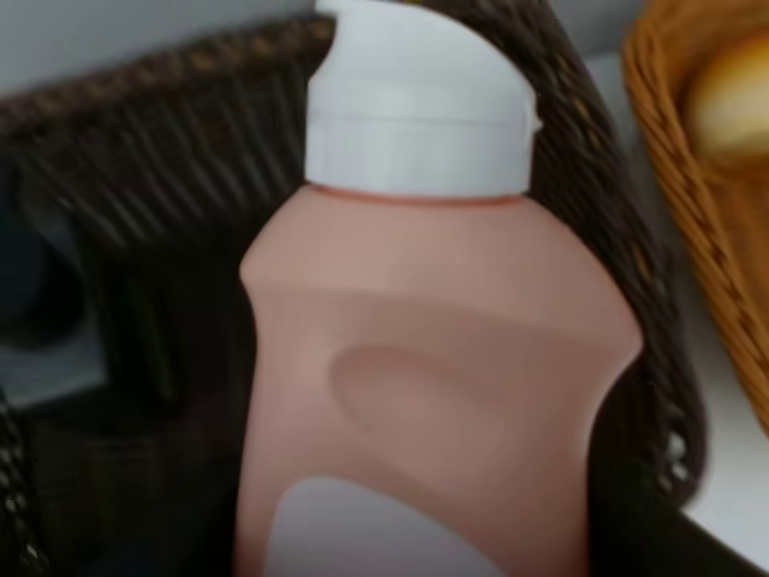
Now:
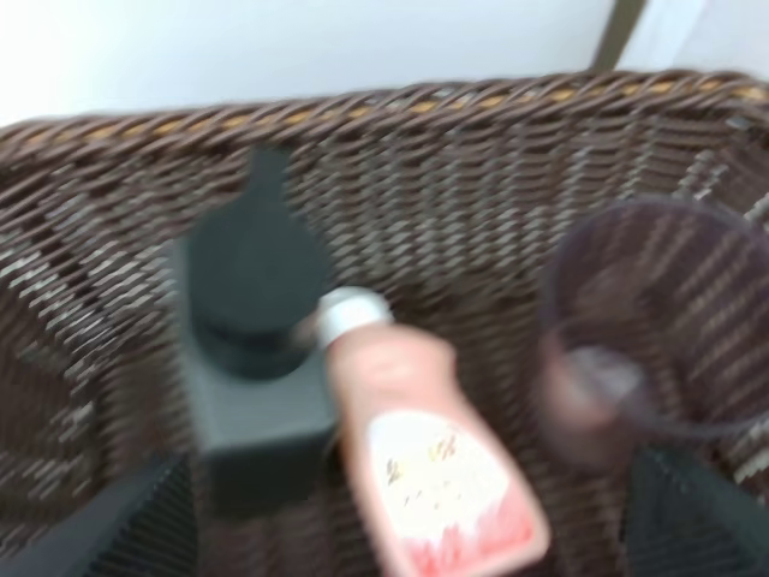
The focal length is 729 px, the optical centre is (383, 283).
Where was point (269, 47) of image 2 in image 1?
out of view
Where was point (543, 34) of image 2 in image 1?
out of view
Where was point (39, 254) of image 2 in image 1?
out of view
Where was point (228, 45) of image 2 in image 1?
out of view
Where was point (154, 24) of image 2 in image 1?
out of view
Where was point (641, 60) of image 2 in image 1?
out of view
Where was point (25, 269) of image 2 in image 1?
out of view
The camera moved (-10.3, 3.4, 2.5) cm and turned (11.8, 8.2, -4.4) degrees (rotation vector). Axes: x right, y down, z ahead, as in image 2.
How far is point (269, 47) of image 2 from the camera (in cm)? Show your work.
In image 1: out of view, so can't triangulate
Estimated depth ≈ 37.3 cm
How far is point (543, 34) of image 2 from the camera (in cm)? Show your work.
In image 1: out of view, so can't triangulate
Estimated depth ≈ 39.8 cm
